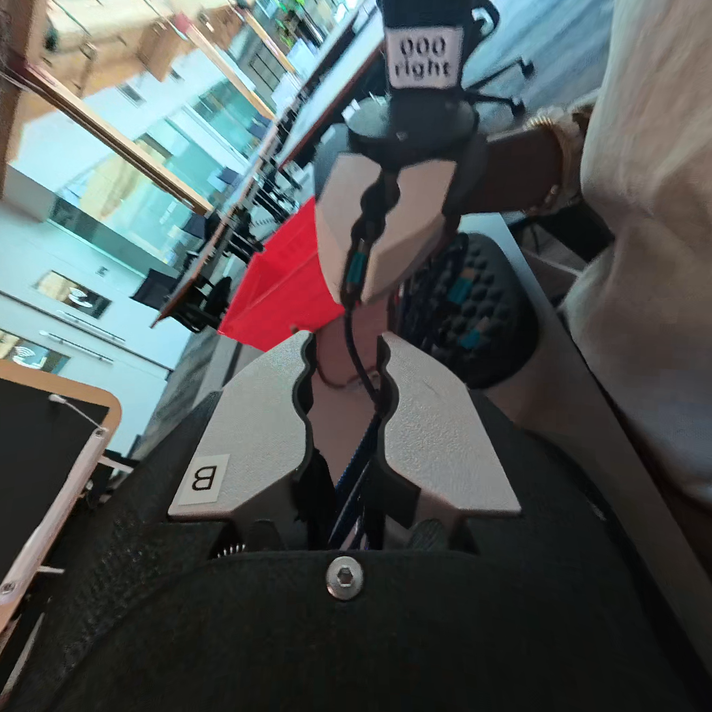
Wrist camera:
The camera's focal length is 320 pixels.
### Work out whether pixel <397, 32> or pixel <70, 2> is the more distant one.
pixel <70, 2>

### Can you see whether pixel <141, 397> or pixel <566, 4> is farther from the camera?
pixel <141, 397>

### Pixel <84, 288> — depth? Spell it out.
fifteen feet

